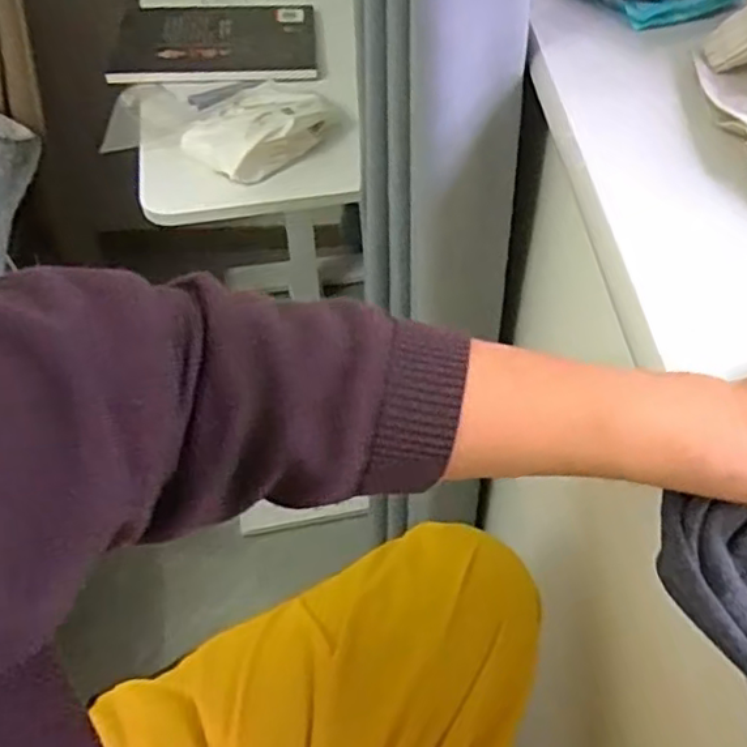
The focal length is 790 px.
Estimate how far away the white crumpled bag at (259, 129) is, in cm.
84.5
